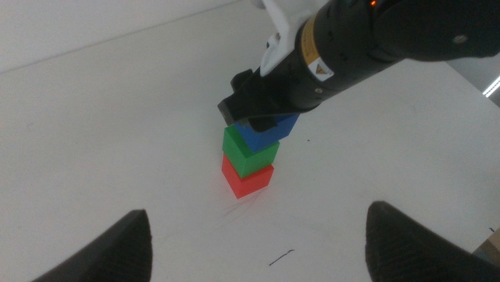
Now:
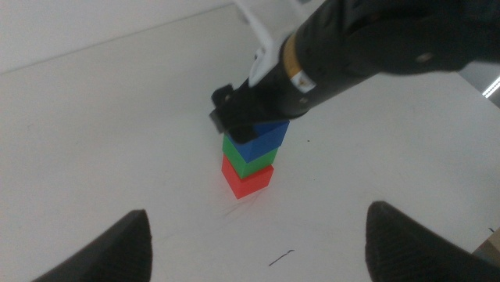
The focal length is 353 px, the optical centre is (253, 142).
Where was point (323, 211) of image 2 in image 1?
[323, 211]
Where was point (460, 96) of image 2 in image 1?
[460, 96]
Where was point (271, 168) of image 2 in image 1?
[271, 168]
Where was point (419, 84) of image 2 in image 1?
[420, 84]
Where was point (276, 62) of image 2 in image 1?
moved
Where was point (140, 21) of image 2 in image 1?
[139, 20]
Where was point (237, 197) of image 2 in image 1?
[237, 197]
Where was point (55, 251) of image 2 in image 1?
[55, 251]
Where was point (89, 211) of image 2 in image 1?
[88, 210]
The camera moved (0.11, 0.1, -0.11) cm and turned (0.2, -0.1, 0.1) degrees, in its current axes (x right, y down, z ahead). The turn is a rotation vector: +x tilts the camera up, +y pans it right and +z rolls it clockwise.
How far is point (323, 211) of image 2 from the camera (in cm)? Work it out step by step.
In image 1: (323, 211)
Lens distortion: small
Corrected for the turn = (323, 211) rotated by (-0.2, 0.1, -0.1) degrees = (324, 212)
Shift in x = 324 − 323 = 1 px, too small to triangulate
Estimated depth ≈ 50.3 cm
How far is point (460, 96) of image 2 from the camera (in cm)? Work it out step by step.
In image 1: (460, 96)
Lens distortion: small
Corrected for the turn = (460, 96) rotated by (-0.2, 0.1, -0.1) degrees = (461, 97)
Shift in x = 461 − 460 = 1 px, too small to triangulate
Estimated depth ≈ 65.9 cm
